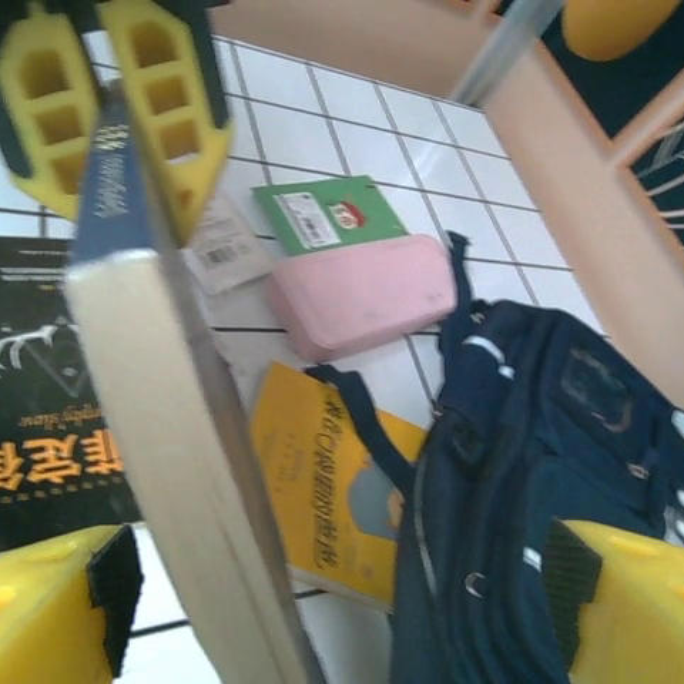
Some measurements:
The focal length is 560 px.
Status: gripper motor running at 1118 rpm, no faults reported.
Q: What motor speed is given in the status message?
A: 1118 rpm
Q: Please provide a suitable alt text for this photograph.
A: A yellow gripper holds a thick book-like object above a white tiled surface bearing books, packets, a pink case and a dark bag.
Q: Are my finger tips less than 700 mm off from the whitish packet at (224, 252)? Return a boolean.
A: true
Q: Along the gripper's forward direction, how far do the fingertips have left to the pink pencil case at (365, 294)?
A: 384 mm
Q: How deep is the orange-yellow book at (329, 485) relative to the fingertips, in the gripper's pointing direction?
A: 236 mm
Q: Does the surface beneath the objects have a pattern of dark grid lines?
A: Yes, the white surface is crossed by dark grid lines.
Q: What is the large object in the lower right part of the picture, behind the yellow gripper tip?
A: A dark navy bag
